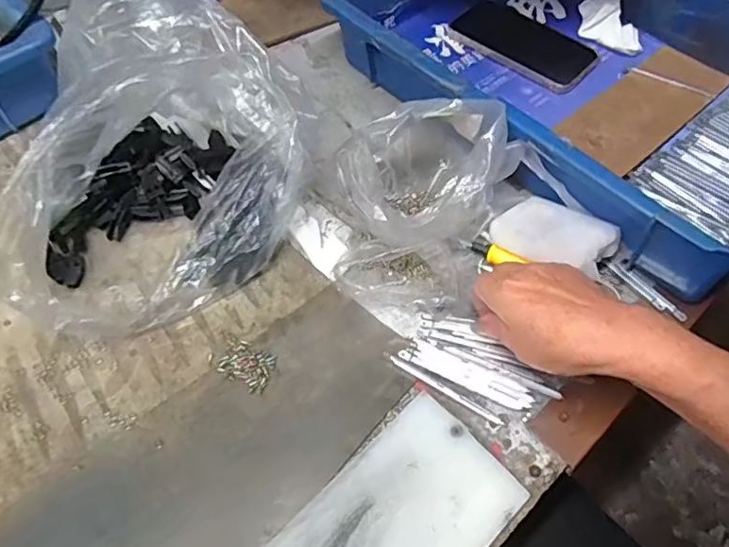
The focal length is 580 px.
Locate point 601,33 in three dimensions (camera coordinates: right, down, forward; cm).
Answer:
(24.0, -24.3, 55.7)

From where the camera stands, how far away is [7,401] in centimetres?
40.2

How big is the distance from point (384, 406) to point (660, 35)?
472 mm

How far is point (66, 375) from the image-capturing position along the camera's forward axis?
410mm

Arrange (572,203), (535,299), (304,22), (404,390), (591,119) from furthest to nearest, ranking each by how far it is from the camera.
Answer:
(304,22) → (591,119) → (572,203) → (404,390) → (535,299)

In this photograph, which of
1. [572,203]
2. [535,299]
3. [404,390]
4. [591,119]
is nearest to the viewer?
[535,299]

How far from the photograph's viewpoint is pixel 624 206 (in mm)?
379

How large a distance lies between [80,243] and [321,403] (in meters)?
0.233

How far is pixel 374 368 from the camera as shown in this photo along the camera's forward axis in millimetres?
400

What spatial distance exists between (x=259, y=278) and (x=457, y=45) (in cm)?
32.0

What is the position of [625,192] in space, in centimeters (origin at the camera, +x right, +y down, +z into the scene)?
(17.9, -5.6, 37.7)

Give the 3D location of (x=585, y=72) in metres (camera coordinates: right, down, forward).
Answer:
(0.220, -0.200, 0.549)

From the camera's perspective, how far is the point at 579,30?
22.41 inches

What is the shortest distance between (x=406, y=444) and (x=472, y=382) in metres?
0.063

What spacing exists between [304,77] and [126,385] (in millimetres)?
325

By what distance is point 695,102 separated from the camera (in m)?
0.500

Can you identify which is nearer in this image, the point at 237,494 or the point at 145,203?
the point at 237,494

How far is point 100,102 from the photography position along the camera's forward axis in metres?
0.369

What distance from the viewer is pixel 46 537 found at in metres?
0.354

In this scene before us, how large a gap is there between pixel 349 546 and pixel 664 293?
283 millimetres

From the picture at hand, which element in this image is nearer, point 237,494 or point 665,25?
point 237,494

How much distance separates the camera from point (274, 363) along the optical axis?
406 millimetres

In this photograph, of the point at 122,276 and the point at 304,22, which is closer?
the point at 122,276
